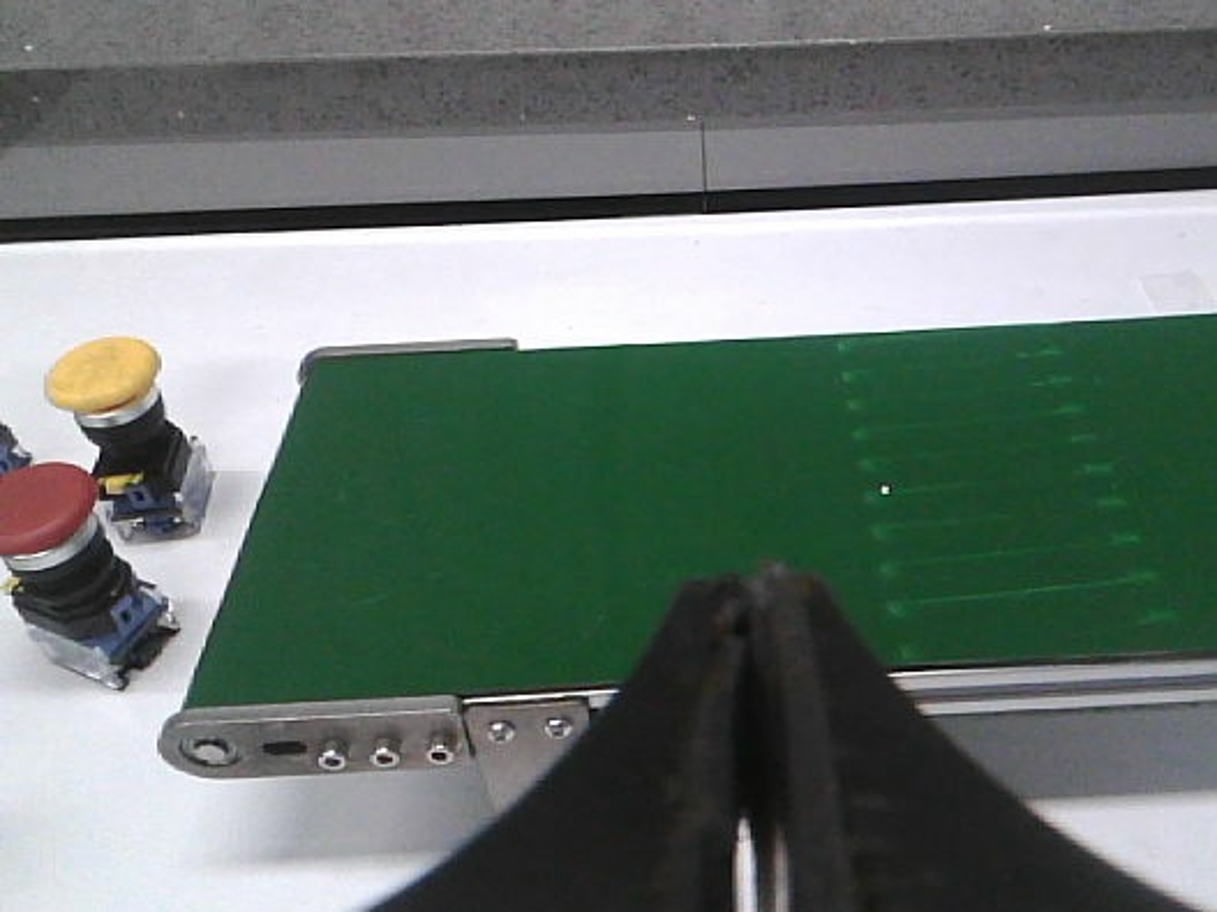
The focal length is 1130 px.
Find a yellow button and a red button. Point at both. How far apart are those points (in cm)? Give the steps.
Yellow button: at (109, 372), depth ≈ 40.4 cm
Red button: at (49, 499), depth ≈ 35.8 cm
Offset in the image plane ≈ 4.1 cm
Depth offset = 40.4 - 35.8 = 4.6 cm
Distance = sqrt(offset in the image plane^2 + depth offset^2) = sqrt(4.1^2 + 4.6^2) = 6.2 cm
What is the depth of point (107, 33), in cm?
56.6
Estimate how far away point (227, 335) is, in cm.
54.0
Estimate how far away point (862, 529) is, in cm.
34.9
